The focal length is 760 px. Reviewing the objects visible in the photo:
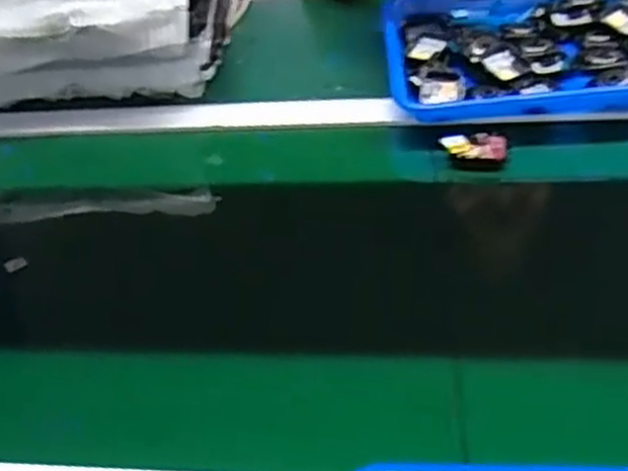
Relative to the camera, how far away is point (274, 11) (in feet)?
3.213

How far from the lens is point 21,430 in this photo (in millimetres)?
1089

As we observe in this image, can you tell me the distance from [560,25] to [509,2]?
0.078m

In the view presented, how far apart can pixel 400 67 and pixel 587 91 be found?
16.2cm

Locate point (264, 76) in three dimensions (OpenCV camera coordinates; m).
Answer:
(-0.056, -0.168, 0.821)

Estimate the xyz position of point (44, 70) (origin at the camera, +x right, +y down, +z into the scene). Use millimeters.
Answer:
(-265, -162, 736)

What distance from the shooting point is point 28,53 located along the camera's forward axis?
0.708 m

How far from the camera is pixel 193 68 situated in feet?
2.515

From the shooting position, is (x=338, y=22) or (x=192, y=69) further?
(x=338, y=22)

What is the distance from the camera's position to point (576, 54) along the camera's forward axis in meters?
0.750

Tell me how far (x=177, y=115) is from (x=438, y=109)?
0.258 metres

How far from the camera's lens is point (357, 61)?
0.831 metres

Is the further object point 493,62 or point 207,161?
point 207,161

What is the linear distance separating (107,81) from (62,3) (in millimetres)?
85

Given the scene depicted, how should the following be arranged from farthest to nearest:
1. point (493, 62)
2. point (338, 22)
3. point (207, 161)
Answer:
point (338, 22) → point (207, 161) → point (493, 62)

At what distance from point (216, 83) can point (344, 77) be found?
5.27 inches

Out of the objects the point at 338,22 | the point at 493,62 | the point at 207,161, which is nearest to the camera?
the point at 493,62

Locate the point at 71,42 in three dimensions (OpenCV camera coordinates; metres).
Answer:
(-0.228, -0.180, 0.706)

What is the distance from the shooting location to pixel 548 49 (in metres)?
0.757

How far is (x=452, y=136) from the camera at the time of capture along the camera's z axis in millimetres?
665

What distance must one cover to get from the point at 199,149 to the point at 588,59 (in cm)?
38.6

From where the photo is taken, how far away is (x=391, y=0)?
0.827 meters
